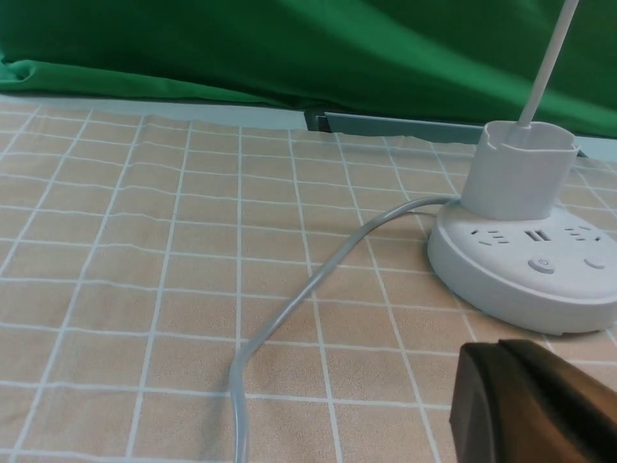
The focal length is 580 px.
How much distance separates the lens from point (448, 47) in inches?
23.65

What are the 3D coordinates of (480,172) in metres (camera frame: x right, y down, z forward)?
(0.121, -0.042, 0.418)

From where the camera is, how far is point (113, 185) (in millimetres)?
450

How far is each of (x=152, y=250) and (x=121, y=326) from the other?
0.252ft

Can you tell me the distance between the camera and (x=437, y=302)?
0.381 m

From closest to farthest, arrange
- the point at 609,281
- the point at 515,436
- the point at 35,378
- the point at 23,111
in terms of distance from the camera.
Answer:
1. the point at 515,436
2. the point at 35,378
3. the point at 609,281
4. the point at 23,111

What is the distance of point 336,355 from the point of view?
12.83 inches

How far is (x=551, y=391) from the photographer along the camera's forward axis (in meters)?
0.098

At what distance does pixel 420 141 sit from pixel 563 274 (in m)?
0.272

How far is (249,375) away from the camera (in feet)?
0.994

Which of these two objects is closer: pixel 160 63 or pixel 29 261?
pixel 29 261

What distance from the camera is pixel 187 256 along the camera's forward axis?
1.264 ft

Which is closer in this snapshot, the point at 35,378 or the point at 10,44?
the point at 35,378

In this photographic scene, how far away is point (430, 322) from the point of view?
0.363 meters

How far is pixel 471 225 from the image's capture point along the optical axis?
412mm

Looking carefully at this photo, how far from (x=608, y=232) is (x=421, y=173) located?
0.525 feet

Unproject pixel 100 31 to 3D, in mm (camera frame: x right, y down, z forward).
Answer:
(-209, -201, 580)

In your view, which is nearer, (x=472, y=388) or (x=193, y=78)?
(x=472, y=388)

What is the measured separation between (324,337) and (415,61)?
362 mm

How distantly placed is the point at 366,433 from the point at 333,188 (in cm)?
25.2

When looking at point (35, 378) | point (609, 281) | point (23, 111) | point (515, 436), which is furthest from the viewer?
point (23, 111)

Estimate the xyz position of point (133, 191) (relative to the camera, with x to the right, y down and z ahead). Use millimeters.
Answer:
(-136, -31, 447)

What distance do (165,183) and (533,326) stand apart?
288mm
